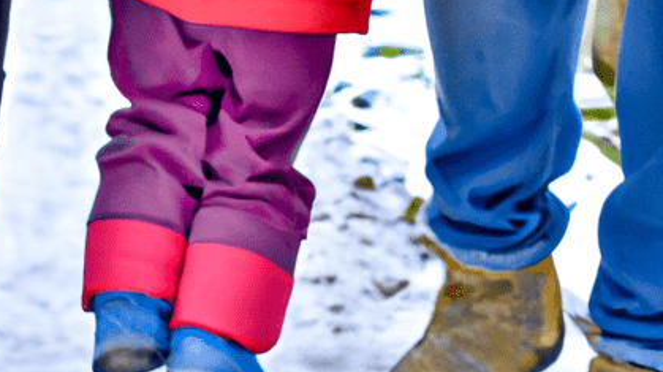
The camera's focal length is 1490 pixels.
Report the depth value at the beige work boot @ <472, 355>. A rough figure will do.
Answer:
5 ft
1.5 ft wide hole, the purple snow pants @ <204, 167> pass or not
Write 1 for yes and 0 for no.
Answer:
1
